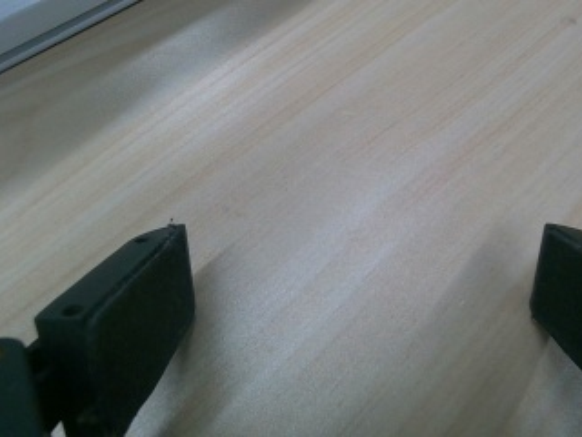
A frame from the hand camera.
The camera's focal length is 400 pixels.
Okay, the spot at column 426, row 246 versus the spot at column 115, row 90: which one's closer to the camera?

The spot at column 426, row 246

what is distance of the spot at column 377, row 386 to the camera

97 mm

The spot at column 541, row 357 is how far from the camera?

97 mm

